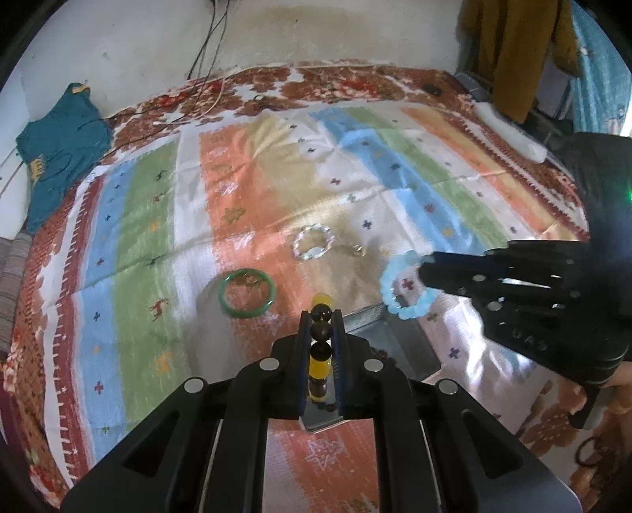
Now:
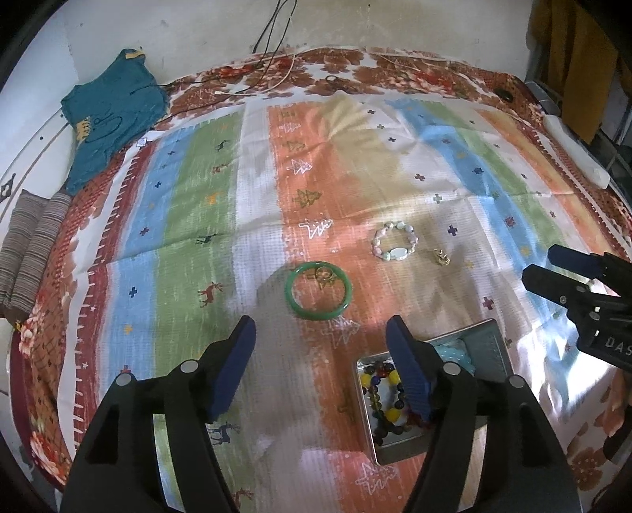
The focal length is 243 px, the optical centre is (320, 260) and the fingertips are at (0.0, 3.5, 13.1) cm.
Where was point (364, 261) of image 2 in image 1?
[285, 263]
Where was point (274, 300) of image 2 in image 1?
[211, 306]
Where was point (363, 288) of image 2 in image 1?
[285, 286]
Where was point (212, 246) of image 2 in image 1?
[156, 267]
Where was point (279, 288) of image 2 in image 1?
[214, 295]
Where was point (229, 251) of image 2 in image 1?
[170, 269]
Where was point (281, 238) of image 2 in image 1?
[211, 253]
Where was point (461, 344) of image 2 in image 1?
[383, 323]
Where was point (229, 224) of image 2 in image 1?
[169, 246]
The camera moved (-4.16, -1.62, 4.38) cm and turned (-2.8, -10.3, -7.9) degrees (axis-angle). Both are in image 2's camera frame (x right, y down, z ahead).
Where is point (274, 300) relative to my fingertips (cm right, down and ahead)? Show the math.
In image 1: (211, 306)
Lens distortion: too large to triangulate
Depth: about 26.3 cm
Right of the camera: about -5.0 cm
Down from the camera: about 4.5 cm
From the fingertips = (right, down, depth) - fingertips = (-5.0, 4.5, 26.3) - (0.0, 3.5, 13.1) = (-5.0, 1.0, 13.2) cm
Would closing now pinch that exact spot? no
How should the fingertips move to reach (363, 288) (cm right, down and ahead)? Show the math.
In image 1: (285, 286)
Lens distortion: small
Corrected for the turn = (285, 286) rotated by (2.8, 10.3, 7.9) degrees = (326, 272)
Shift in x = 326 - 363 = -37 px
Pixels from centre = 326 - 320 = 6 px
Depth = (focal length * move right - pixels from centre * move ahead) / shift = (243 * (-4.16) - 6 * 4.38) / (-37) = (-1010.88 - 26.28) / (-37) = -1037.16 / (-37) = 28.0 cm
Right of the camera = (x - centre x) * depth / focal length = (363 - 320) * 28.0 / 243 = 5.0 cm
Down from the camera = (y - centre y) * depth / focal length = (288 - 260) * 28.0 / 243 = 3.2 cm
From the fingertips = (right, down, depth) - fingertips = (5.0, 3.2, 28.0) - (0.0, 3.5, 13.1) = (5.0, -0.3, 14.9) cm
Would closing now pinch that exact spot? no
